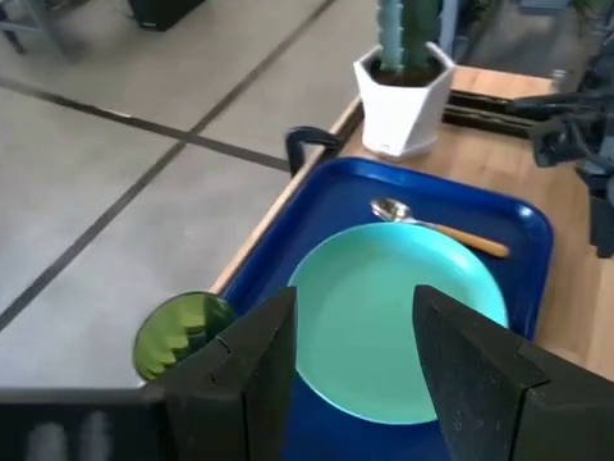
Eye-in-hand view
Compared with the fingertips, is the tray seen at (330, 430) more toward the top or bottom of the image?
Bottom.
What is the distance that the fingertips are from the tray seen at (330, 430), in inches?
~14.9 inches.
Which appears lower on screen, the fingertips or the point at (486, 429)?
The point at (486, 429).
